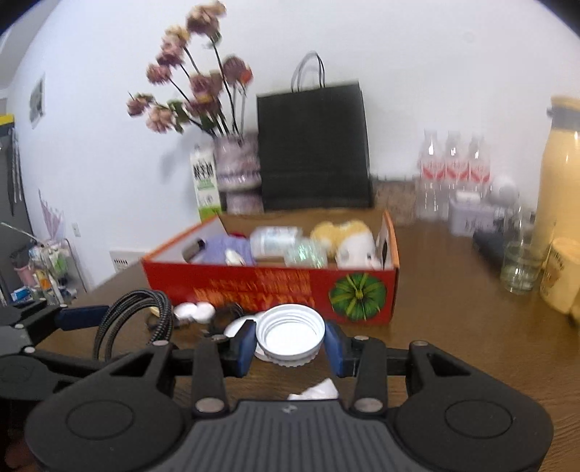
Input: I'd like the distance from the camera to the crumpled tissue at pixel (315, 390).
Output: ~7.8 inches
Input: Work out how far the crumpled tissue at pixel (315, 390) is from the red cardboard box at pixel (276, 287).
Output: ~4.9 inches
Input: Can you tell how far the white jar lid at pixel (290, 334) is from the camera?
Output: ~5.4 inches
